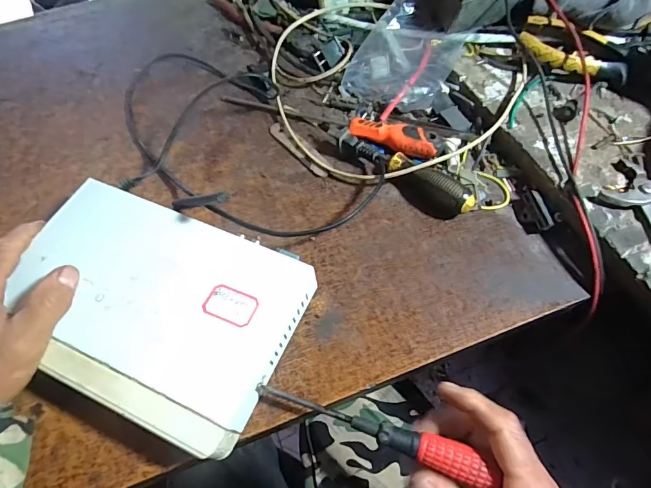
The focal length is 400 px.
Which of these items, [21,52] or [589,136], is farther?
[21,52]

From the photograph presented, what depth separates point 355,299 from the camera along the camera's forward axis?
0.334 meters

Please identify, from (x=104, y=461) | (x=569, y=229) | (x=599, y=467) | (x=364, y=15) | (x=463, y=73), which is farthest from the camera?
(x=599, y=467)

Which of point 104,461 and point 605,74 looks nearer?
point 104,461

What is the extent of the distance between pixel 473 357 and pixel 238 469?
766 mm

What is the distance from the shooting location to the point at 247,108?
455 mm

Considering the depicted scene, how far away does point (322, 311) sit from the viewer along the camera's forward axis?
0.331 meters

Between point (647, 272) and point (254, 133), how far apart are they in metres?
0.373

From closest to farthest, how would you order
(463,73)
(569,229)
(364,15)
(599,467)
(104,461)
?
(104,461), (569,229), (463,73), (364,15), (599,467)

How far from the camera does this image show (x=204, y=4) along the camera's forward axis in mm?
556

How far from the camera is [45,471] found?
0.293 meters

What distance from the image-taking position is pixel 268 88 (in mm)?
448

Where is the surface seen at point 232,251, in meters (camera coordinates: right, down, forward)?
(-0.072, 0.006, 0.321)

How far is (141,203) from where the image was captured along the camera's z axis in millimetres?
348

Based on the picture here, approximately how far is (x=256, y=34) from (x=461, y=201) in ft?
1.131

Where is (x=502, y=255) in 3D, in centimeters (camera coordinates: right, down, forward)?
(15.4, 1.0, 34.3)

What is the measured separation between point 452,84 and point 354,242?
206 mm

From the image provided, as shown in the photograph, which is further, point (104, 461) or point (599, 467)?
point (599, 467)

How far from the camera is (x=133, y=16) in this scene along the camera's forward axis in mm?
562

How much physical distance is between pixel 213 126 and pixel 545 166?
0.332 metres

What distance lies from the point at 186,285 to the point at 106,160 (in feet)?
0.688

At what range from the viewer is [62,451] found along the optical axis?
0.299m

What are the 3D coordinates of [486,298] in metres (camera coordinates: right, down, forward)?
(0.133, 0.044, 0.325)
